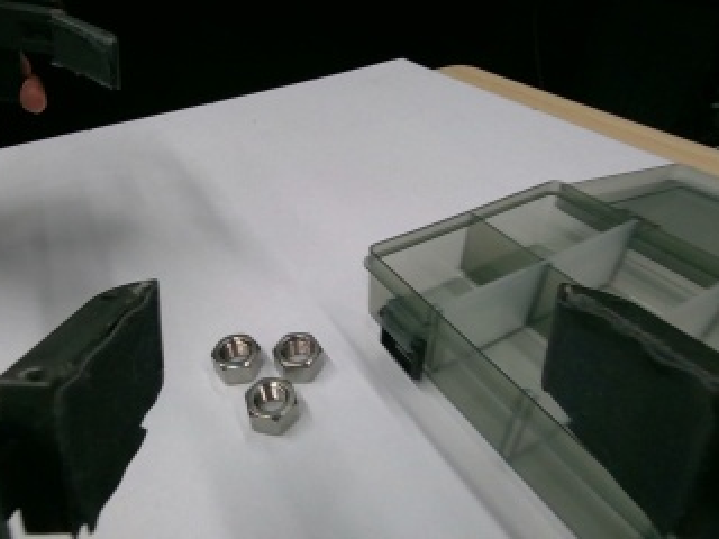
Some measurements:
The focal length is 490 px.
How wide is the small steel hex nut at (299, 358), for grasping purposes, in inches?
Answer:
0.9 inches
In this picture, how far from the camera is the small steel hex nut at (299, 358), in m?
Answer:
0.231 metres
